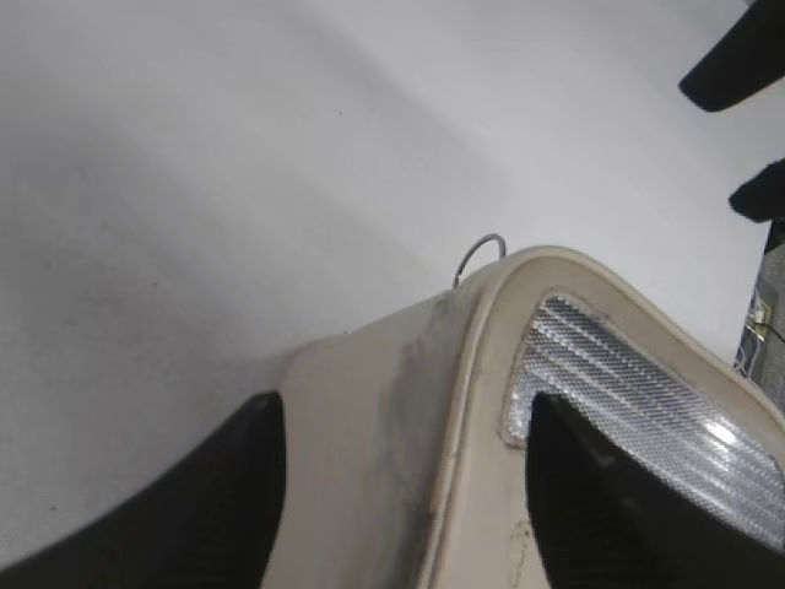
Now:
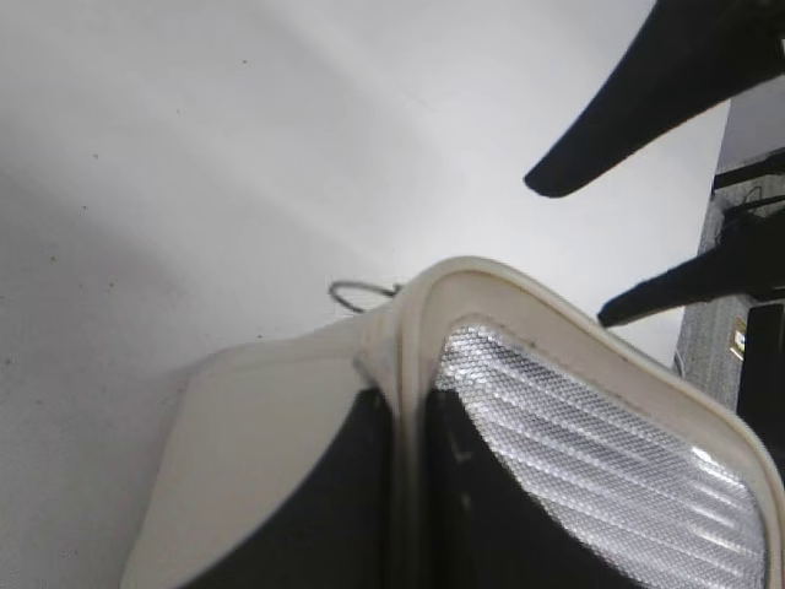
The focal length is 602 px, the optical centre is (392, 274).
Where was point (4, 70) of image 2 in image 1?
[184, 142]
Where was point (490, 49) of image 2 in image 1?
[562, 116]
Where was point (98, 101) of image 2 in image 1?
[248, 164]
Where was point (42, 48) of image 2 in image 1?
[211, 125]
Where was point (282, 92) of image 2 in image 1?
[385, 155]
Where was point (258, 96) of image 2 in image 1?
[365, 158]
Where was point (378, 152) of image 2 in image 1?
[462, 203]
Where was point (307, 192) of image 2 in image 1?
[402, 235]
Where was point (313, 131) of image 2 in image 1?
[408, 186]
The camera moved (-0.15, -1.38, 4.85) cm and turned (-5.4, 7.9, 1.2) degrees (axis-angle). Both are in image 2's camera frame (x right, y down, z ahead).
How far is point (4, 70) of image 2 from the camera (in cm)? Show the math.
Match in image 1: (184, 142)
Lens distortion: small
With the camera's turn undone = (184, 142) rotated by (5.4, -7.9, -1.2) degrees = (75, 77)
Shift in x = 75 - 4 = 71 px
Pixels from centre = 75 - 392 = -317 px
Depth = (focal length * move right - pixels from centre * move ahead) / shift = (602 * (-0.15) - (-317) * 4.85) / 71 = (-90.3 - (-1537.45)) / 71 = 1447.15 / 71 = 20.4 cm
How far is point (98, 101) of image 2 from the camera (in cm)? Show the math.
Match in image 1: (248, 164)
Lens distortion: small
With the camera's turn undone = (248, 164) rotated by (5.4, -7.9, -1.2) degrees = (149, 102)
Shift in x = 149 - 98 = 51 px
Pixels from centre = 149 - 392 = -243 px
Depth = (focal length * move right - pixels from centre * move ahead) / shift = (602 * (-0.15) - (-243) * 4.85) / 51 = (-90.3 - (-1178.55)) / 51 = 1088.25 / 51 = 21.3 cm
